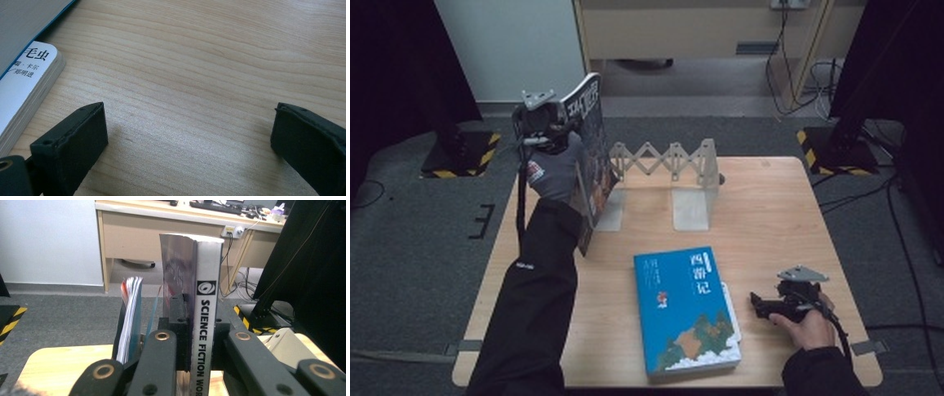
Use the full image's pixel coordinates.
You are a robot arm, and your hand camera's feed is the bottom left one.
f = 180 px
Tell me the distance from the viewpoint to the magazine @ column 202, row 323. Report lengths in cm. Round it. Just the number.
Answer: 7
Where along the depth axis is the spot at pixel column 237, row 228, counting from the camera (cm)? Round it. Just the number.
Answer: 141
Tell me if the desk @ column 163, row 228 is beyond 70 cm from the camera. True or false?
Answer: True.
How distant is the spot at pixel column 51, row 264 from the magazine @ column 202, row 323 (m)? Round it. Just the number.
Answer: 1.62
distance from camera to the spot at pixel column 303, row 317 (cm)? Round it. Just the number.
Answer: 146
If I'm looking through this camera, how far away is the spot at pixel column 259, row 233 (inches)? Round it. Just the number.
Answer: 58
